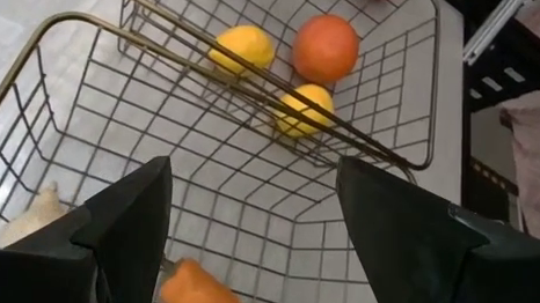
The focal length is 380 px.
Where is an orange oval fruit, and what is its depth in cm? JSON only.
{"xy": [326, 42], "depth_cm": 39.7}
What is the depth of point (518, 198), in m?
2.049
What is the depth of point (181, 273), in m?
0.288
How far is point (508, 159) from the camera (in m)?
2.118
